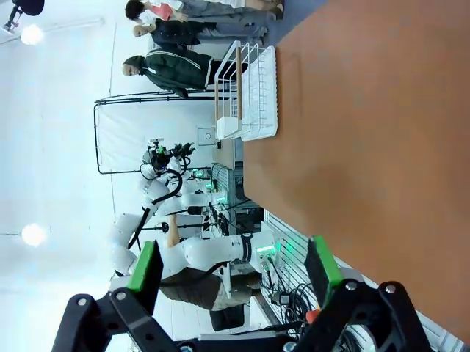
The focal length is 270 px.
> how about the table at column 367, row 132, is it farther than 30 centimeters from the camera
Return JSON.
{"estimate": true}
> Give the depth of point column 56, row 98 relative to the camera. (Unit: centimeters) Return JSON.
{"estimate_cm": 442.9}
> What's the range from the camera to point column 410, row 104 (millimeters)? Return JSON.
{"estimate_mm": 340}
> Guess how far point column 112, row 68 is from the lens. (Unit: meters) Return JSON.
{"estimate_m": 4.731}
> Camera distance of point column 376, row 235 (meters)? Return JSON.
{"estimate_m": 0.435}
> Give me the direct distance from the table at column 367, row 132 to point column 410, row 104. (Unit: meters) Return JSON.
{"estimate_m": 0.114}
